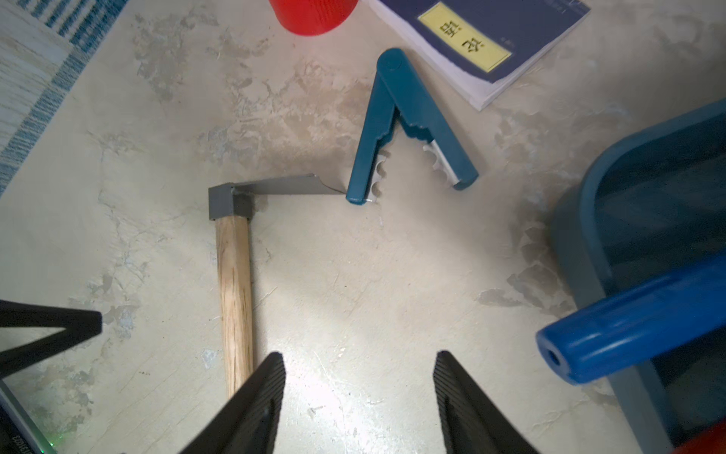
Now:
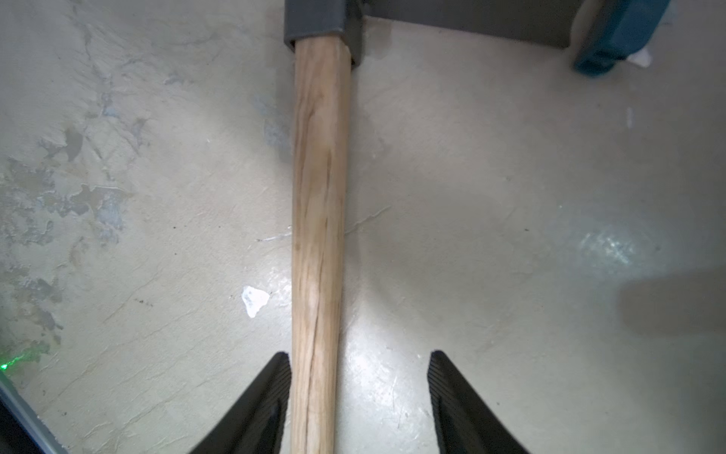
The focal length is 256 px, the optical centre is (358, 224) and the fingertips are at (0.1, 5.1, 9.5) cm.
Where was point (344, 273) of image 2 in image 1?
[256, 329]
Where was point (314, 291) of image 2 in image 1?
[232, 342]
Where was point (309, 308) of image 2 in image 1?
[231, 352]
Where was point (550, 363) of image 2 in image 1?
[372, 361]
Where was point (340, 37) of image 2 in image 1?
[233, 215]
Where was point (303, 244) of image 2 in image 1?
[224, 317]
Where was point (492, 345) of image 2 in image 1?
[339, 357]
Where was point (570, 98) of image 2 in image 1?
[352, 216]
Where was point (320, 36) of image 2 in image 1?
[224, 216]
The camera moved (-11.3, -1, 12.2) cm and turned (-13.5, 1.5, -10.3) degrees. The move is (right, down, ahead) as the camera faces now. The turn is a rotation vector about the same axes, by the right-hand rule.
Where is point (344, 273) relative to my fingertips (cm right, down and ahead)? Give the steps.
Same point in image 1: (256, 329)
Lens distortion: small
Without the rotation = (256, 329) rotated by (13.5, -1.5, 10.3) degrees = (243, 246)
Parallax in x = 243 − 344 = -101 px
Pixels from centre = 243 − 358 = -115 px
Depth = (focal length × move right − pixels from centre × move ahead) ÷ parallax = (256 × (-11.3) − (-115) × 12.2) ÷ (-101) = (-2892.8 − (-1403)) ÷ (-101) = -1489.8 ÷ (-101) = 14.8 cm
Right of the camera ≈ -0.8 cm
Down from the camera ≈ 2.6 cm
Offset = (right, down, depth) − fingertips = (-0.8, 2.6, 14.8) − (0.1, 5.1, 9.5) = (-0.9, -2.5, 5.3) cm
Between the fingers? no
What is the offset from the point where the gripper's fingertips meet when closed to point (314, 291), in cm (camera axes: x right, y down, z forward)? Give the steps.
Same point in image 1: (232, 342)
Lens distortion: small
Without the rotation = (232, 342) rotated by (13.5, -1.5, 10.3) degrees = (219, 253)
Parallax in x = 219 − 314 = -95 px
Pixels from centre = 219 − 358 = -139 px
Depth = (focal length × move right − pixels from centre × move ahead) ÷ parallax = (256 × (-11.3) − (-139) × 12.2) ÷ (-95) = (-2892.8 − (-1695.8)) ÷ (-95) = -1197 ÷ (-95) = 12.6 cm
Right of the camera ≈ -2.2 cm
Down from the camera ≈ 3.0 cm
Offset = (right, down, depth) − fingertips = (-2.2, 3.0, 12.6) − (0.1, 5.1, 9.5) = (-2.3, -2.1, 3.1) cm
Between the fingers? no
